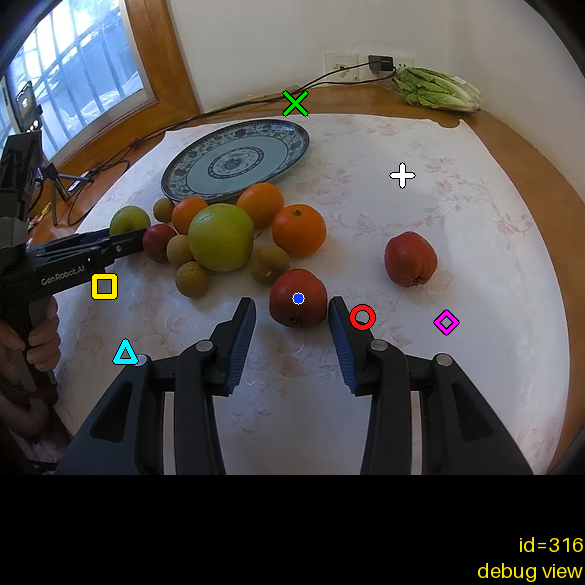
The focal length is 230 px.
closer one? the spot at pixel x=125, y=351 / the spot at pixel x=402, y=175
spot at pixel x=125, y=351
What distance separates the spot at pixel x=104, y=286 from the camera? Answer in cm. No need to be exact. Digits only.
16
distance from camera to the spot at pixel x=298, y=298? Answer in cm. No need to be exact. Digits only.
11
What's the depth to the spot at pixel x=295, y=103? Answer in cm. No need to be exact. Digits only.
39
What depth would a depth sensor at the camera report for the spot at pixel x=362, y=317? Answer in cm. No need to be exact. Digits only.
12
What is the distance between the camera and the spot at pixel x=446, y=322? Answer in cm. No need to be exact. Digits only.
11
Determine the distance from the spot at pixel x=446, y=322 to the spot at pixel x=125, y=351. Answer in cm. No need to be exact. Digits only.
23
